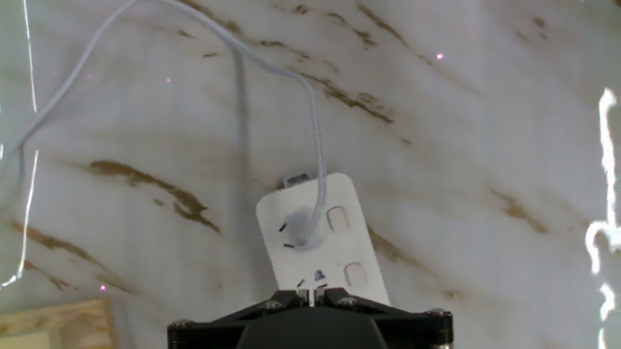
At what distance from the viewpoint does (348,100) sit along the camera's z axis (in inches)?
13.41

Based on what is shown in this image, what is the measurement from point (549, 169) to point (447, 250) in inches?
4.03

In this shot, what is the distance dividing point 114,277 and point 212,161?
118mm

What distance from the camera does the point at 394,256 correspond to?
345mm

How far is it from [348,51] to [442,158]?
0.364ft

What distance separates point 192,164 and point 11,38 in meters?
0.167

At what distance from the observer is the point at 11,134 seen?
33.4cm

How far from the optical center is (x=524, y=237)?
34.7cm

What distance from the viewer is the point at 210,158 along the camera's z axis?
33.9cm

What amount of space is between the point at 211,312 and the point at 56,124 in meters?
0.186

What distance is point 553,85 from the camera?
13.53 inches

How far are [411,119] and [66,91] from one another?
0.265m

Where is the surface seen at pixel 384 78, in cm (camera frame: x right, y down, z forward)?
(5.5, -8.0, 34.1)

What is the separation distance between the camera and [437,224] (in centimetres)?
34.5

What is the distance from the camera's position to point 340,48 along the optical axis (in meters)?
0.339

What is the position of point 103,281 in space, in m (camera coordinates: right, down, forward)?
(-0.163, 0.078, 0.340)

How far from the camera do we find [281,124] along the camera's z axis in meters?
0.340

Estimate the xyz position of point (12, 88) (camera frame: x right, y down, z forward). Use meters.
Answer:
(-0.230, -0.070, 0.333)
